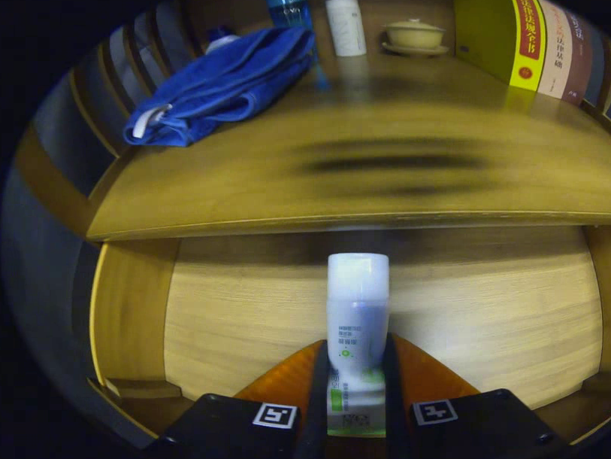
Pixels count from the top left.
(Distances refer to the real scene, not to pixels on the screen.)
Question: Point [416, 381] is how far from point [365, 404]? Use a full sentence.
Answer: distance from point [365, 404] to point [416, 381] is roughly 3.0 centimeters

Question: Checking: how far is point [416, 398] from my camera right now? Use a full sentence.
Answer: The z-distance from the camera to point [416, 398] is 5.8 centimeters.

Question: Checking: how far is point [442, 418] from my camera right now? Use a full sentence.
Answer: Along the camera's viewing axis, point [442, 418] is 4.1 centimeters out.

